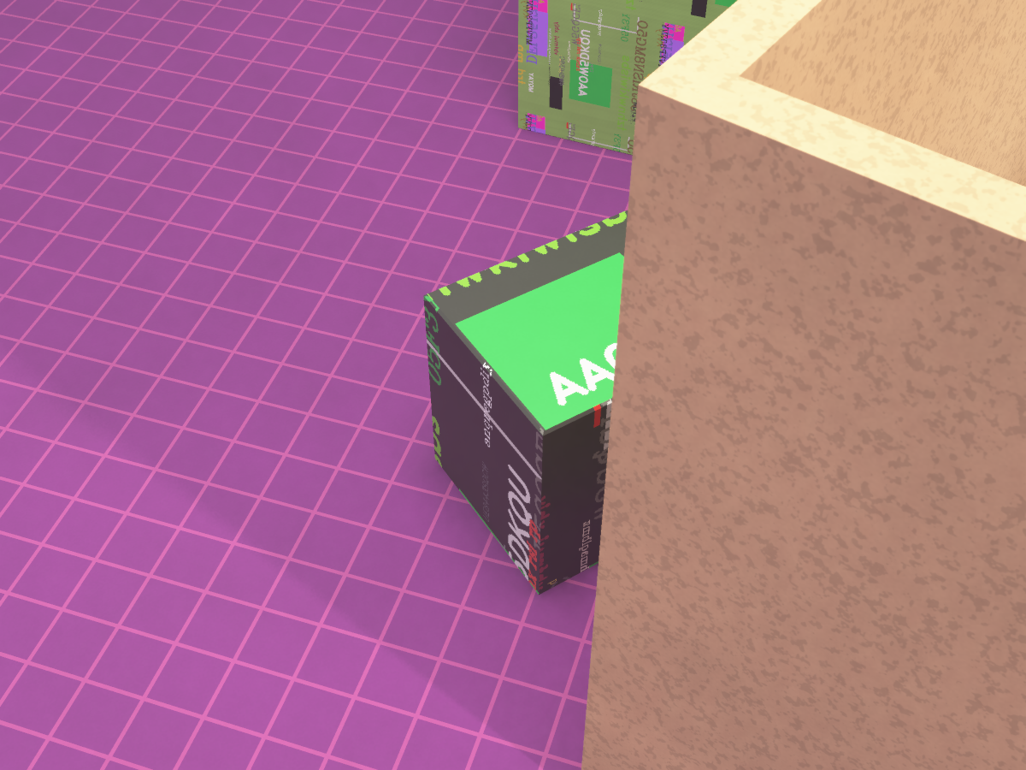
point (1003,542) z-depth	186 millimetres
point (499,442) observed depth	355 millimetres
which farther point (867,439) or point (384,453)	point (384,453)
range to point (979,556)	191 millimetres
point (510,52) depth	577 millimetres
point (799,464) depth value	203 millimetres
